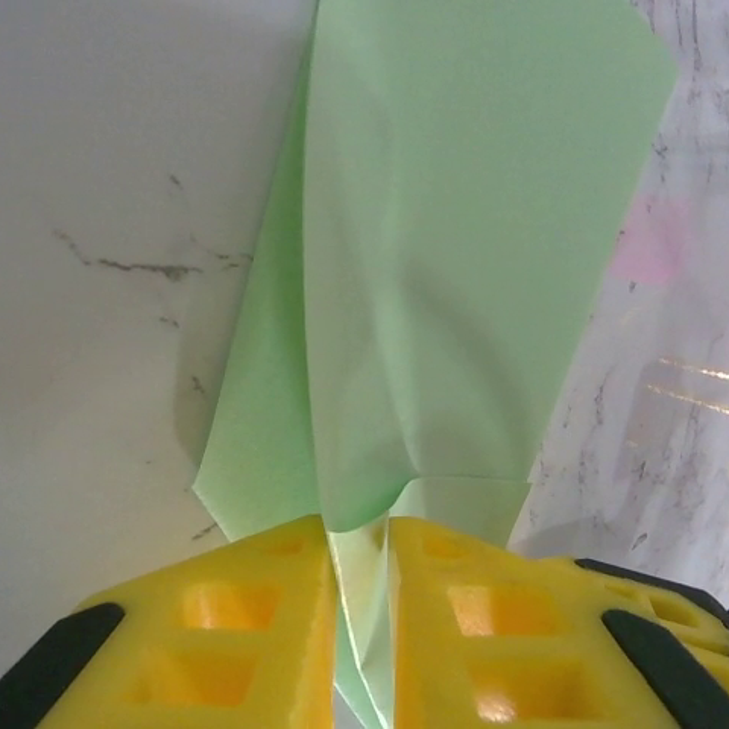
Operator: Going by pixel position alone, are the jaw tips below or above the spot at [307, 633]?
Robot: Above
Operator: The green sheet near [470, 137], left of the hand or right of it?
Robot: Right
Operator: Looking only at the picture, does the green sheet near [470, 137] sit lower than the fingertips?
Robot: No
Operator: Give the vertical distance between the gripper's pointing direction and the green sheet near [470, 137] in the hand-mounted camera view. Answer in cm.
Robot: Up: 5.5 cm
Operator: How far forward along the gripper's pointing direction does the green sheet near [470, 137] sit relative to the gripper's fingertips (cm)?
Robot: 4.5 cm
